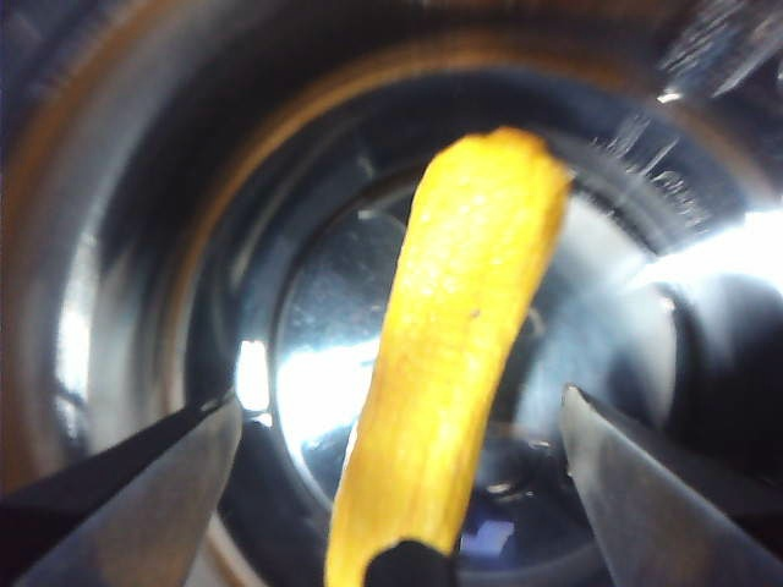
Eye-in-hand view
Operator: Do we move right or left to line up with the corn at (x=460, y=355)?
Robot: right
